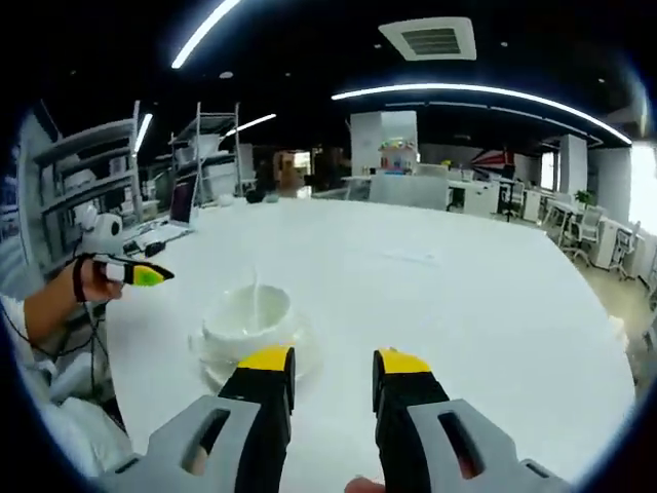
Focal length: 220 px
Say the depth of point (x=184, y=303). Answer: around 0.3 m
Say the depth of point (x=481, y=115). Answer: around 3.5 m
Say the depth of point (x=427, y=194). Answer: around 1.0 m
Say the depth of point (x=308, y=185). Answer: around 5.6 m
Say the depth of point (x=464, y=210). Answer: around 2.6 m
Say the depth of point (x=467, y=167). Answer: around 4.2 m
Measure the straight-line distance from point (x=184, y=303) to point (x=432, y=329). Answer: around 0.4 m
